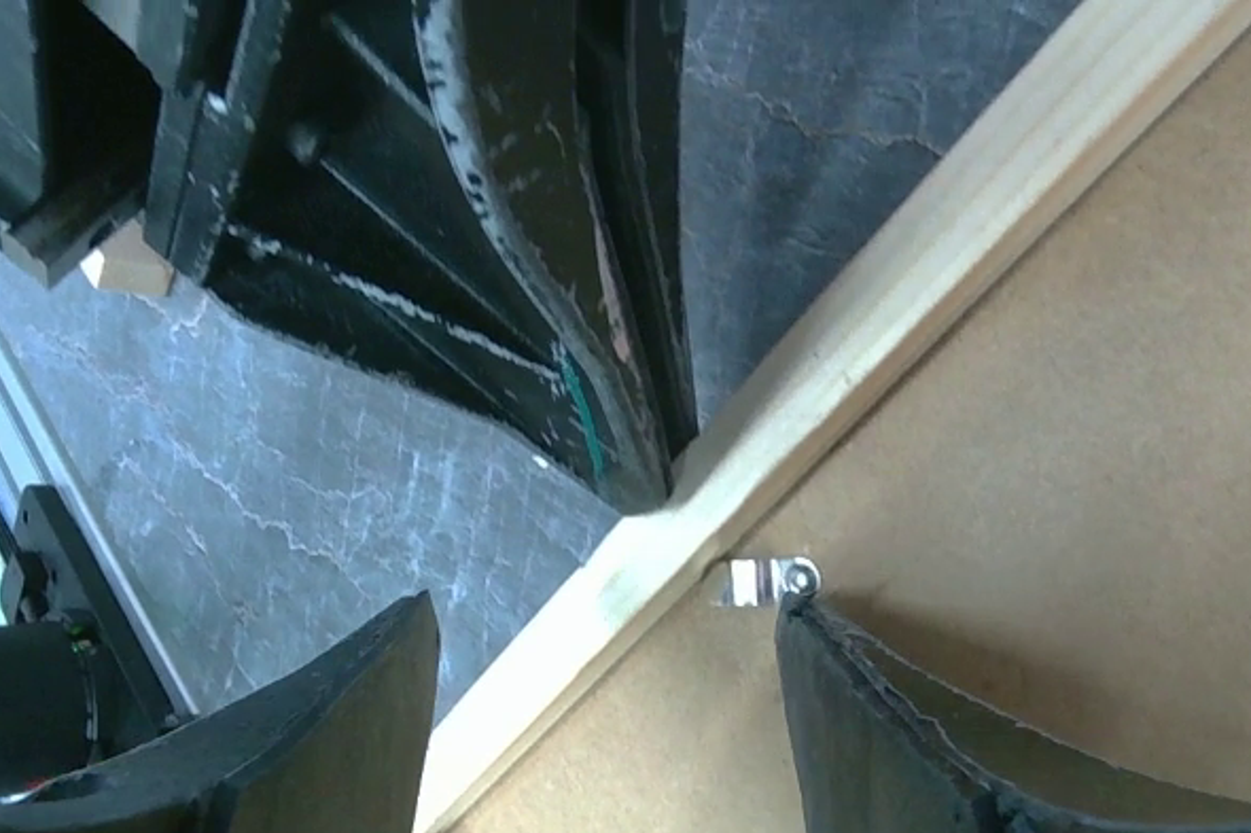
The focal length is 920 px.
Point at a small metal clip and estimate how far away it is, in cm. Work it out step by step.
Position in the image: (762, 581)
Edge pixels: (719, 582), (819, 582)
Apparent size = 819 - 719 = 100 px
Actual size ≈ 1.8 cm
Distance from the camera = focal length × actual size / apparent size = 920 × 1.8 / 100 = 16.6 cm
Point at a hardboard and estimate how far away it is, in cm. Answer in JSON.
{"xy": [1160, 518], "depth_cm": 12.0}
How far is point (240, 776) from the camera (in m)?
0.08
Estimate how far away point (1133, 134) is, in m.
0.12
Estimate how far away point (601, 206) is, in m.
0.11
